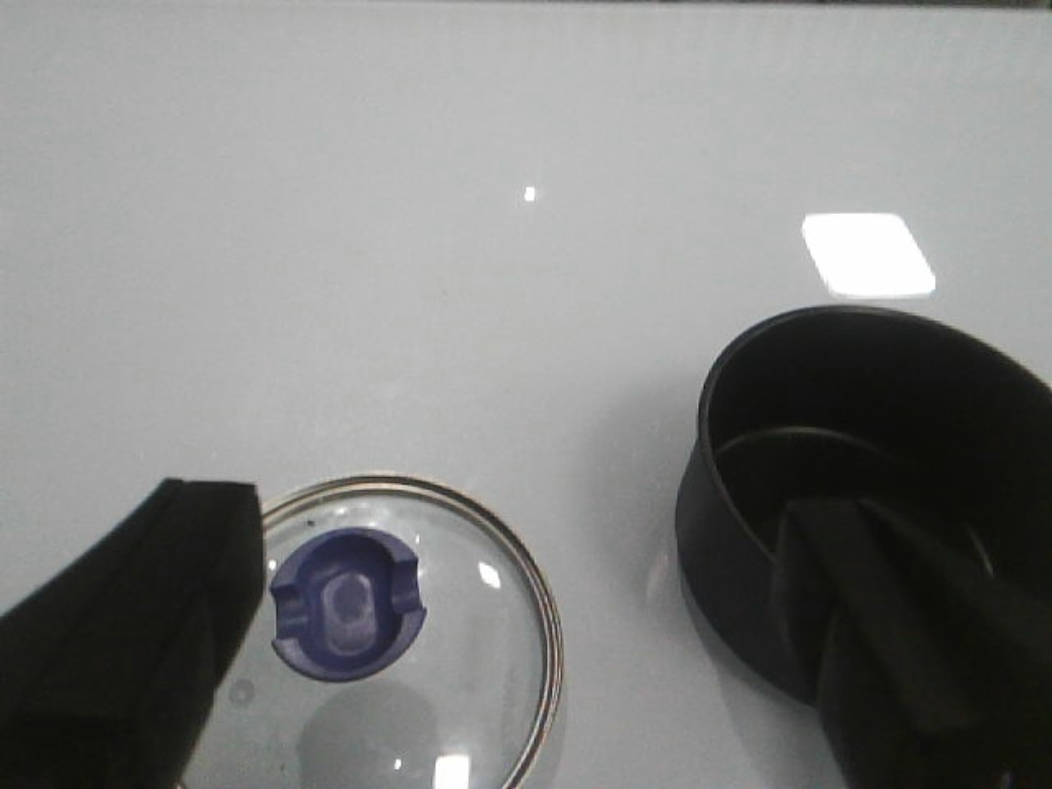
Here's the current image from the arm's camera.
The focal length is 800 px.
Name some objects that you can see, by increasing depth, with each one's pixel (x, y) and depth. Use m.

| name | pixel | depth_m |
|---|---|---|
| black pot | [863, 513] | 0.101 |
| glass lid | [403, 636] | 0.300 |

